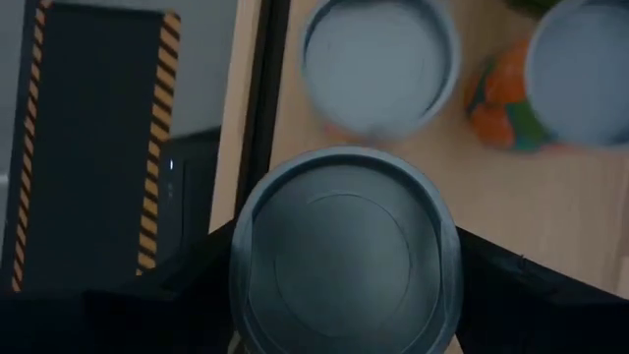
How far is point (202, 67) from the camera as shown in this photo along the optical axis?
1086mm

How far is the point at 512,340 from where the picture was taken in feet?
0.217

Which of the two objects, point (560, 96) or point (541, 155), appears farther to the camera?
point (541, 155)

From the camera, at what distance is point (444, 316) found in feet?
0.262

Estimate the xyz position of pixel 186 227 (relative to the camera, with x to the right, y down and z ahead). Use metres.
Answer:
(-0.239, 0.087, 0.582)

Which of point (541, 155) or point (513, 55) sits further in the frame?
point (541, 155)

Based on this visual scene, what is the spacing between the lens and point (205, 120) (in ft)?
3.568

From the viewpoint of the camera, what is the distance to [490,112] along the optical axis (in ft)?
0.497

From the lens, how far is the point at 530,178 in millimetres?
177

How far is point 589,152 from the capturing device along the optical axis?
17.5cm

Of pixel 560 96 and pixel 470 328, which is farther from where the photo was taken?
pixel 560 96

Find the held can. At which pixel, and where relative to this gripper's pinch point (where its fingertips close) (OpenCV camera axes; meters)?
(338, 250), offset (-0.004, 0.001, -0.021)

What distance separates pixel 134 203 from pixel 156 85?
1.367ft

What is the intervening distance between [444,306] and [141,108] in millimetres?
1231

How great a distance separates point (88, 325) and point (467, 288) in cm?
8.0

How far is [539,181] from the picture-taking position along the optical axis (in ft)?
0.580

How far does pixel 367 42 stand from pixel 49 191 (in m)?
1.393

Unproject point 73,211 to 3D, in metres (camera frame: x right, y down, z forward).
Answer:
(-0.864, 0.113, 1.117)
